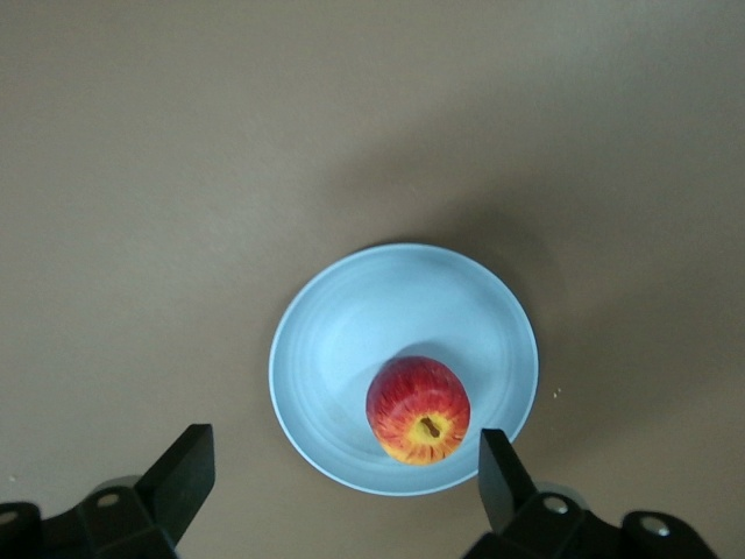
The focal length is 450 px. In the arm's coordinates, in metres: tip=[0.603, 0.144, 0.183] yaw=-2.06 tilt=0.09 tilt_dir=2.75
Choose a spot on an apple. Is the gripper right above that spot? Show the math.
Apple: pixel (417, 407)
Going straight down, the gripper lands at: (360, 324)
Error right in the picture ≈ 0.038 m
Error up in the picture ≈ -0.042 m
Picture right, in the arm's axes = (cos(yaw), sin(yaw)) = (cos(-2.06), sin(-2.06)) = (-0.470, -0.883)
Picture up, in the arm's axes = (-sin(yaw), cos(yaw)) = (0.883, -0.470)
Move = error right * picture right + error up * picture up = 0.038 * (-0.470, -0.883) + (-0.042) * (0.883, -0.470) = (-0.055, -0.014) m
New position = tip + move = (0.603, 0.144) + (-0.055, -0.014) = (0.548, 0.130) m
Distance to move = sqrt((-0.055)^2 + (-0.014)^2) = 0.057 m
Lined up (within 0.02 m)? 0.057 >= 0.02, so no
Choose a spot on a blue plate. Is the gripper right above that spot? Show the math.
Blue plate: pixel (389, 302)
Going straight down, the gripper lands at: (360, 324)
Error right in the picture ≈ 0.023 m
Error up in the picture ≈ 0.017 m
Picture right, in the arm's axes = (cos(yaw), sin(yaw)) = (cos(-2.06), sin(-2.06)) = (-0.470, -0.883)
Picture up, in the arm's axes = (-sin(yaw), cos(yaw)) = (0.883, -0.470)
Move = error right * picture right + error up * picture up = 0.023 * (-0.470, -0.883) + 0.017 * (0.883, -0.470) = (0.004, -0.028) m
New position = tip + move = (0.603, 0.144) + (0.004, -0.028) = (0.607, 0.116) m
Distance to move = sqrt(0.004^2 + (-0.028)^2) = 0.028 m
Lined up (within 0.02 m)? 0.028 >= 0.02, so no
